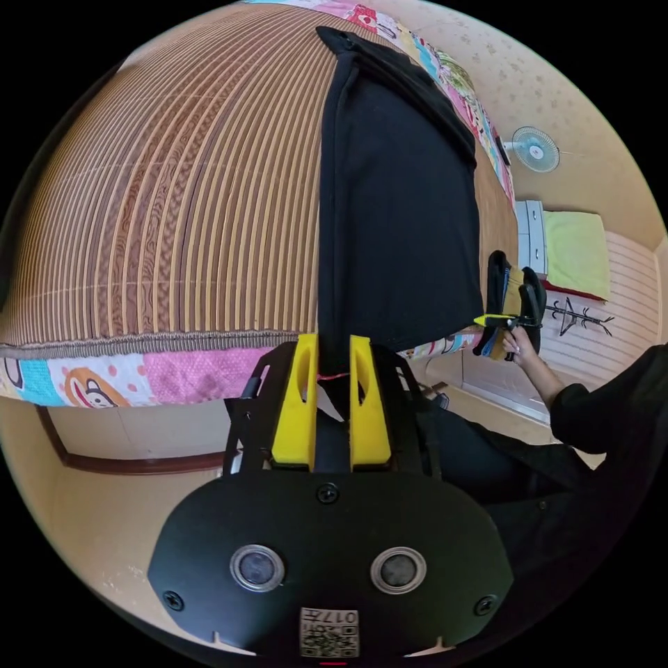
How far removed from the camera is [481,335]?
52.6cm

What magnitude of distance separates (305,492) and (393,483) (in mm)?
26

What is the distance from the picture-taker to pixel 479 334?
1.676ft

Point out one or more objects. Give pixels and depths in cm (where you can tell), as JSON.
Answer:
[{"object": "fan", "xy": [534, 149]}, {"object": "black long sleeve", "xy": [396, 209], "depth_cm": 19.8}, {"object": "green cloth", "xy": [570, 250]}, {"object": "striped bamboo mat", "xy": [174, 209]}, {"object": "cartoon patchwork sheet", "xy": [104, 369]}]

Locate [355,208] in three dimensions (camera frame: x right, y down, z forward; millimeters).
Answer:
(17, -133, 171)

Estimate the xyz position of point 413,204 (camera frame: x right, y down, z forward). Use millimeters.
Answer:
(99, -180, 211)

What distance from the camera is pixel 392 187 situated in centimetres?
18.7

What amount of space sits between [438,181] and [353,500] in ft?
1.27

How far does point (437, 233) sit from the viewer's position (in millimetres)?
248

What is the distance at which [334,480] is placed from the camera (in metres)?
0.05

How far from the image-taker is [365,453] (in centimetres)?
6.3

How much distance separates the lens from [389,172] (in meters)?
0.18

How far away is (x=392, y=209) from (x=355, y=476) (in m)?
0.25

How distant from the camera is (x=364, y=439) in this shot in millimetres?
67
